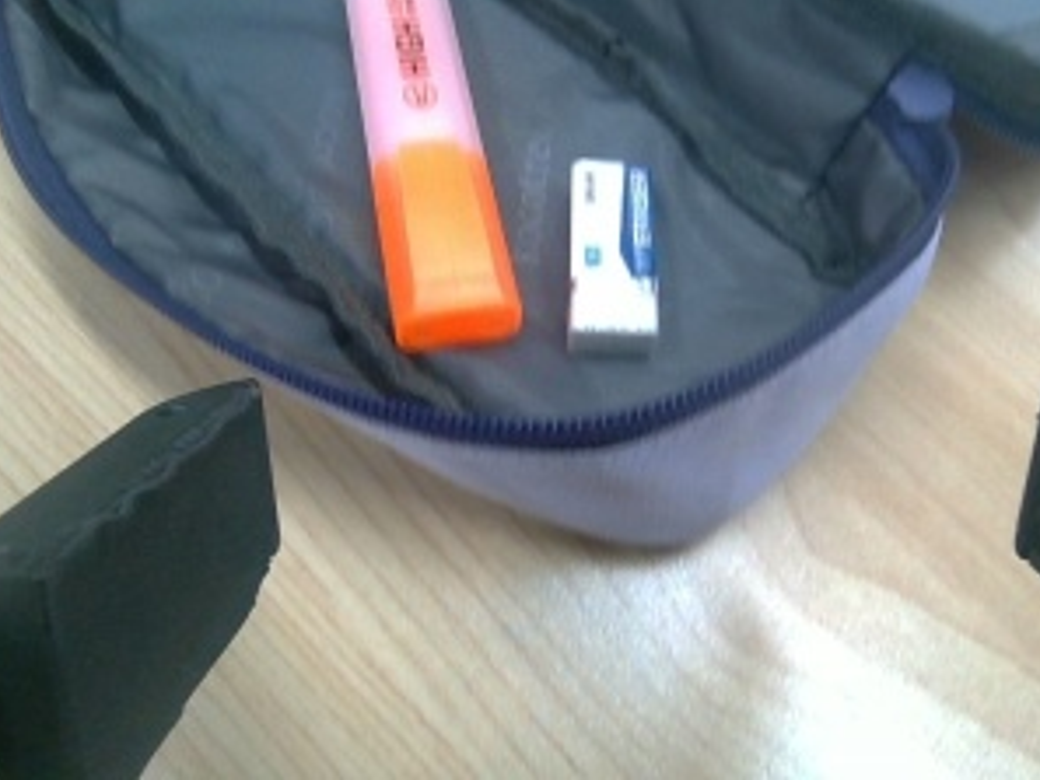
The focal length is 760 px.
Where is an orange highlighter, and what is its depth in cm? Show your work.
Location: (435, 169)
Edges: (369, 150), (476, 135)
Apparent size = √((476 - 369)² + (150 - 135)²) = 108 px
Physical size ≈ 2.3 cm
Distance from the camera = focal length × physical size / apparent size = 760 × 2.3 / 108 = 16.2 cm
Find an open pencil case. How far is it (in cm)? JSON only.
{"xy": [677, 449], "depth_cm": 12.0}
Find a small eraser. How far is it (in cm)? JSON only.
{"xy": [607, 257], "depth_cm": 15.6}
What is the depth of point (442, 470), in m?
0.128
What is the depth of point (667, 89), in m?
0.192
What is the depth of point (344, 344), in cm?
14.7
